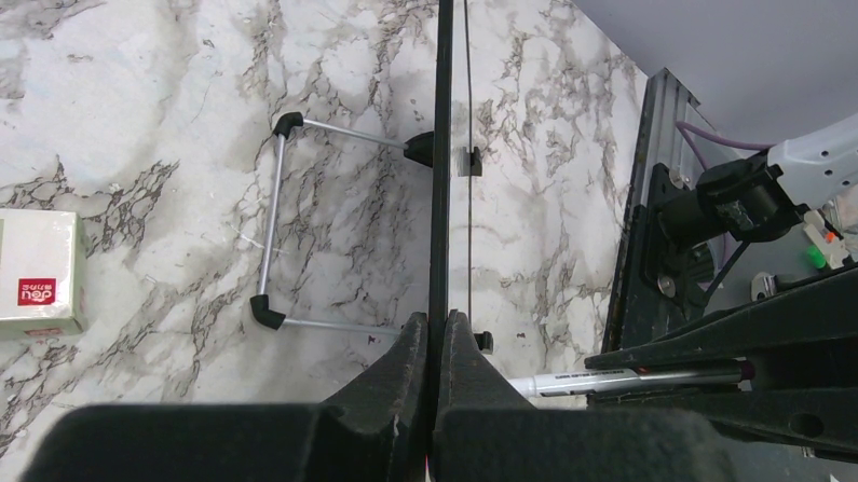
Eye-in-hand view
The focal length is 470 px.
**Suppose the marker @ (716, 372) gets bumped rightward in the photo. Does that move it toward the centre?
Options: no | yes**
no

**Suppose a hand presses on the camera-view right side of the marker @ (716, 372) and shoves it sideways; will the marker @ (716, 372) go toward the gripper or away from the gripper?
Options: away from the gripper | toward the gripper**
toward the gripper

